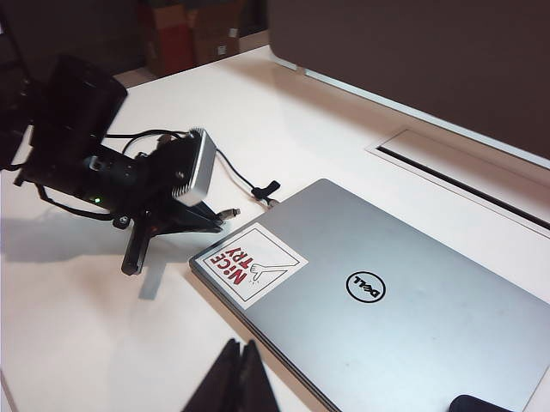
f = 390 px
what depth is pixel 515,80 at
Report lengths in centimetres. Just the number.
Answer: 56.5
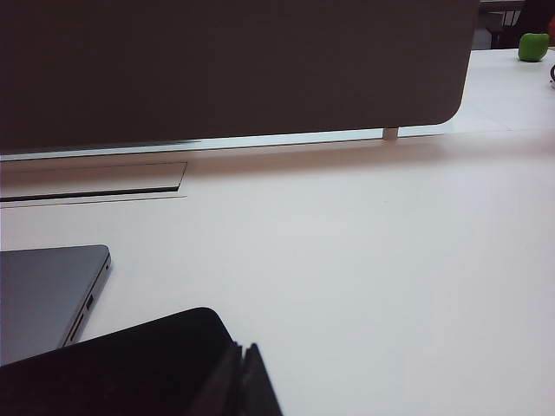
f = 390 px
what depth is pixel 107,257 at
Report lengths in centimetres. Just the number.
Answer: 36.2
